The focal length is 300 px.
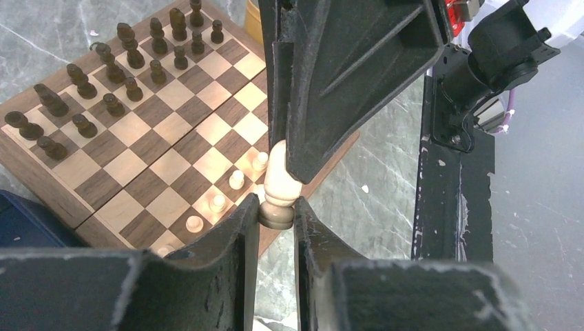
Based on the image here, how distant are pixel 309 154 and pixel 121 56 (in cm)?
31.3

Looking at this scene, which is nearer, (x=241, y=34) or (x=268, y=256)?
(x=268, y=256)

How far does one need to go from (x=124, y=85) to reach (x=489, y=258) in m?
0.494

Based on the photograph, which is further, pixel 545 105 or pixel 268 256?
pixel 545 105

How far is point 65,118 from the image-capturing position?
295mm

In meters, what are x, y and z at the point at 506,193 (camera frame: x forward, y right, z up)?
(0.430, 0.314, -0.038)

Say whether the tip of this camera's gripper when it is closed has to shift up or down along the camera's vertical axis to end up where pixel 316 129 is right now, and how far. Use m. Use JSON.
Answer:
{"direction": "up", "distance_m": 0.033}

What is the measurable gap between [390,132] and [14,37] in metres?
0.471

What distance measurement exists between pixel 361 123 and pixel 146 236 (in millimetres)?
240

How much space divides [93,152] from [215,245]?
0.271m

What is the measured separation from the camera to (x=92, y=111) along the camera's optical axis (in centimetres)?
30.4

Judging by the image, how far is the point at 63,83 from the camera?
0.307m

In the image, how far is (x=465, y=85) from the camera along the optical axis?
0.417m

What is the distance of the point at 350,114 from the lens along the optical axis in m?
0.125

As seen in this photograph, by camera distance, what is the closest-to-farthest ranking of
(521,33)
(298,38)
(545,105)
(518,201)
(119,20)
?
(298,38) → (521,33) → (119,20) → (518,201) → (545,105)

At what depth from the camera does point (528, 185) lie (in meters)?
0.446

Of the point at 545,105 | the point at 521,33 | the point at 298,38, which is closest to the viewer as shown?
the point at 298,38

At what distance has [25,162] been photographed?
27.3 cm

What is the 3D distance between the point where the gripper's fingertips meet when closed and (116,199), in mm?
208

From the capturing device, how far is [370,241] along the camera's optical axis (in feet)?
1.175

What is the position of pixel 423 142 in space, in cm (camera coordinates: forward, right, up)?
(42.6, 19.0, 3.6)

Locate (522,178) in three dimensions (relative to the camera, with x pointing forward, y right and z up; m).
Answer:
(0.447, 0.351, -0.018)

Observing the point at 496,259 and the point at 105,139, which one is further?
the point at 496,259

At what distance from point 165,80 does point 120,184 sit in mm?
126

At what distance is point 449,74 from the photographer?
442 millimetres

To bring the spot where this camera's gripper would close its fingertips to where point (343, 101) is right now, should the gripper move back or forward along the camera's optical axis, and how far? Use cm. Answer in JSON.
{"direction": "back", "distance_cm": 2.9}

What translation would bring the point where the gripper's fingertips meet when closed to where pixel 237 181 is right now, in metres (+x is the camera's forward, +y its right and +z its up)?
(0.156, -0.048, 0.003)
